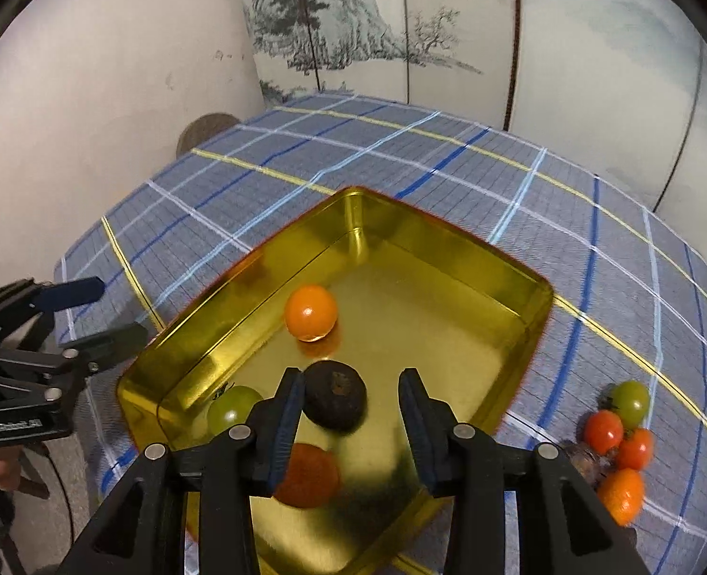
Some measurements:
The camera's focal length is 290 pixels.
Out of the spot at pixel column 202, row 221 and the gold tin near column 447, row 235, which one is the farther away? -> Of the spot at pixel column 202, row 221 and the gold tin near column 447, row 235, the more distant from the viewpoint is the spot at pixel column 202, row 221.
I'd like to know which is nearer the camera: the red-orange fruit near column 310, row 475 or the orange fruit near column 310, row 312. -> Of the red-orange fruit near column 310, row 475 and the orange fruit near column 310, row 312, the lower depth value goes to the red-orange fruit.
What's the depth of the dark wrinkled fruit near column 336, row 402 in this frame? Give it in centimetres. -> The camera sees the dark wrinkled fruit near column 336, row 402 at a depth of 14.4 cm.
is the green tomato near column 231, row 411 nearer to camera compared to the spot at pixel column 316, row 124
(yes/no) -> Yes.
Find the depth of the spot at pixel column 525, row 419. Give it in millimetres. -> The spot at pixel column 525, row 419 appears at a camera distance of 149 mm.
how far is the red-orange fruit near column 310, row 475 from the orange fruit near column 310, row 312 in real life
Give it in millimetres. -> The segment joining the orange fruit near column 310, row 312 and the red-orange fruit near column 310, row 475 has a length of 95 mm.
